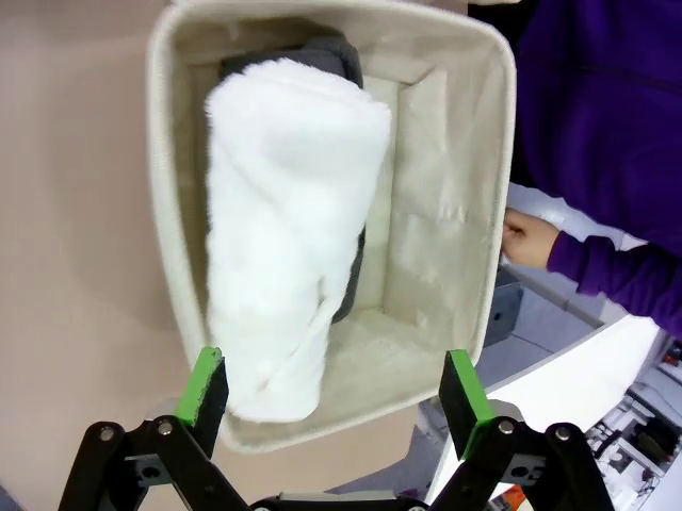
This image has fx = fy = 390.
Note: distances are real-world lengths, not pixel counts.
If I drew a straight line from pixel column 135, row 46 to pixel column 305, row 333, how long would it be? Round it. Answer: My estimate is 23 cm.
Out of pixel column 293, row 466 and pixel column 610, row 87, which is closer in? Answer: Pixel column 610, row 87, it seems.
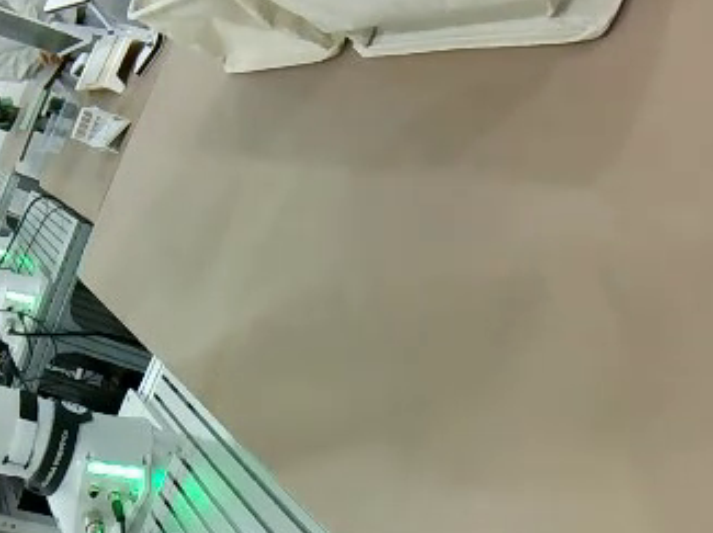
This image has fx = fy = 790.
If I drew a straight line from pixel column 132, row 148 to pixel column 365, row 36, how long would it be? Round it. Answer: My estimate is 61 cm.
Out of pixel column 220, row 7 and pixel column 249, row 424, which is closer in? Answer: Pixel column 249, row 424, it seems.
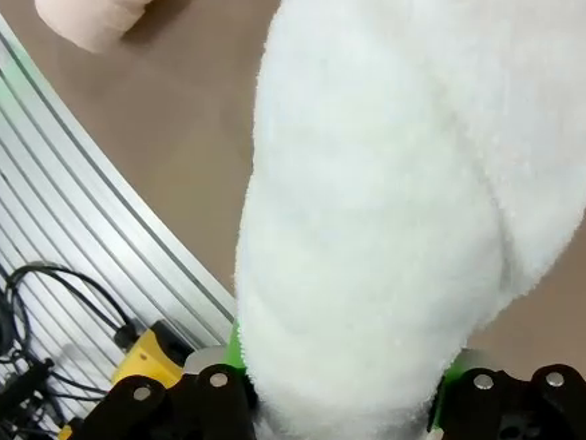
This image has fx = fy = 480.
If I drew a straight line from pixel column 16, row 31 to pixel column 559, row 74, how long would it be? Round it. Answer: My estimate is 35 cm.
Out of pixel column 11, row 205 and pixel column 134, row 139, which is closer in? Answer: Pixel column 134, row 139, it seems.
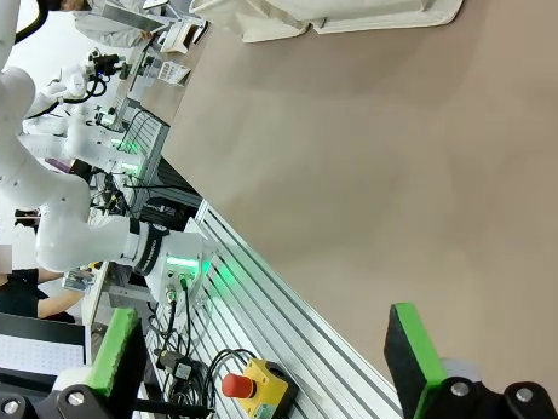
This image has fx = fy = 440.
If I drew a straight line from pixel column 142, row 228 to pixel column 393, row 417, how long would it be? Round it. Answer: My estimate is 73 cm.
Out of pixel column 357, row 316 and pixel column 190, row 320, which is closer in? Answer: Pixel column 357, row 316, it seems.
